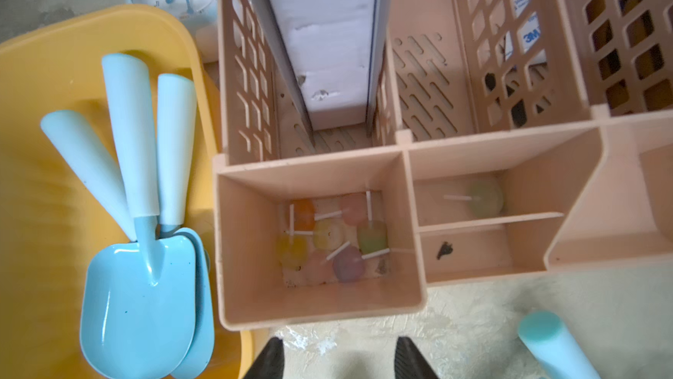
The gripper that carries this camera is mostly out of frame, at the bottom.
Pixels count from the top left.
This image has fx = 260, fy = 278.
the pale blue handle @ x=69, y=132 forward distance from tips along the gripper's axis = 0.12 meters
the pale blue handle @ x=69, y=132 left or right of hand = left
